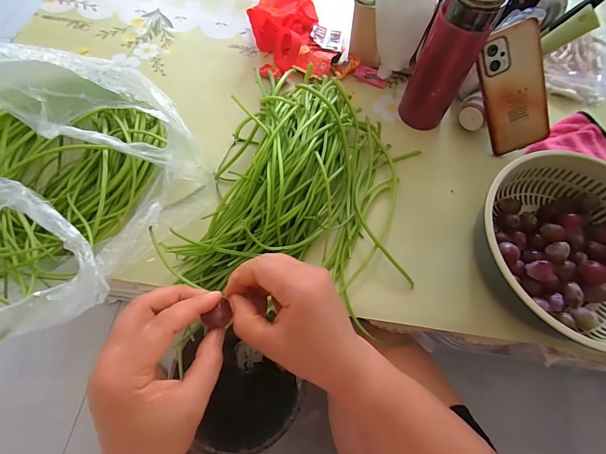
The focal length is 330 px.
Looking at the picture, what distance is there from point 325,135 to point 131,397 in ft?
1.070

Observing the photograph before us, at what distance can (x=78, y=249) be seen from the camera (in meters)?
0.284

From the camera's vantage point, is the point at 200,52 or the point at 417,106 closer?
the point at 417,106

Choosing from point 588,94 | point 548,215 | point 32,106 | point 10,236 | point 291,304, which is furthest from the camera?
point 588,94

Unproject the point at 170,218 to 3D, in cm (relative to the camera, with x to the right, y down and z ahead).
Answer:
(-16.0, -1.1, 40.4)

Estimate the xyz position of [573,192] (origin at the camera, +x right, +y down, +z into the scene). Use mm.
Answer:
(364, -47, 417)

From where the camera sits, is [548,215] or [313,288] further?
[548,215]

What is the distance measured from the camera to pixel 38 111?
1.055 feet

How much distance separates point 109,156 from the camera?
0.404 meters

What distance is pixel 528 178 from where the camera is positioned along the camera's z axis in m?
0.418

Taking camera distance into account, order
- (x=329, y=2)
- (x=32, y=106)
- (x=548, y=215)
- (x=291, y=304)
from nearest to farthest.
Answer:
(x=291, y=304) < (x=32, y=106) < (x=548, y=215) < (x=329, y=2)

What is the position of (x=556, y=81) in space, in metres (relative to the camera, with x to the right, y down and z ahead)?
(0.422, -0.242, 0.512)

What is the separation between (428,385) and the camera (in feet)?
1.339

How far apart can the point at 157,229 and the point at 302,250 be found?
0.173 m

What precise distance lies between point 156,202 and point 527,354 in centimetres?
84.5

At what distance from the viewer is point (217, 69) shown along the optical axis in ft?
1.741

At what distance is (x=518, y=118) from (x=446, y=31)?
0.171m

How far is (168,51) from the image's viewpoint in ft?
1.777

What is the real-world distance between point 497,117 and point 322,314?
0.397 m

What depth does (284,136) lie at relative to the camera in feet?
1.301

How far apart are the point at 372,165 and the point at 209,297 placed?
30.4 centimetres

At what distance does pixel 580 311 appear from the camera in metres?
0.358
